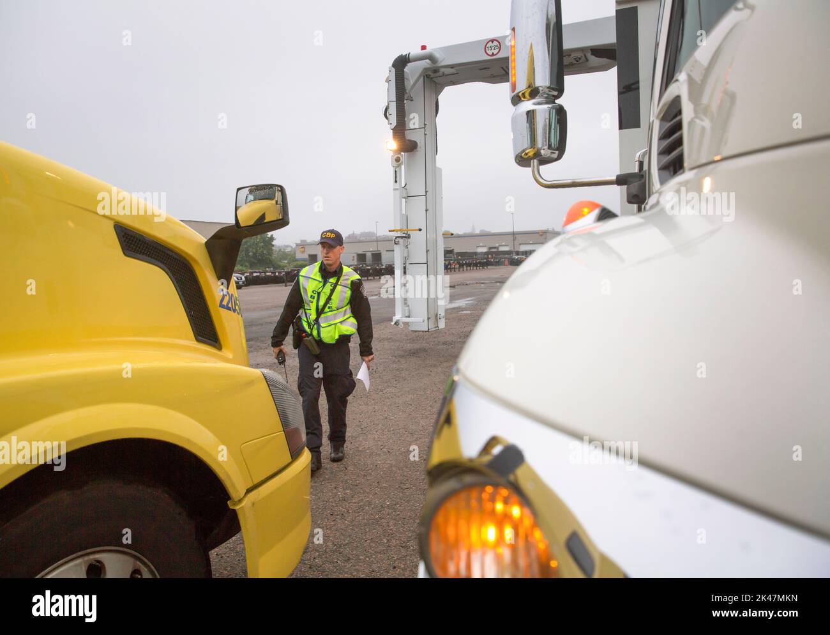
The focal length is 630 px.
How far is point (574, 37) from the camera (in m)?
7.176
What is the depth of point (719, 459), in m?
1.462
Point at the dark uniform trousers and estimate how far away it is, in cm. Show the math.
Pixel: (334, 388)
Edge pixels: (318, 451), (328, 344)
Size in the image = √((328 − 318)² + (451 − 344)²) = 107 px
Real size ≈ 82.1 cm
Distance = focal length × real size / size in the image = 630 × 82.1 / 107 = 483.4 cm
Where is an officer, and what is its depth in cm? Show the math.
Pixel: (325, 340)
Edge pixels: (318, 468), (329, 229)
Size in the image = √((329 − 318)² + (468 − 229)²) = 239 px
Real size ≈ 181.5 cm
Distance = focal length × real size / size in the image = 630 × 181.5 / 239 = 478.4 cm
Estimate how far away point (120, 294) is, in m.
2.339
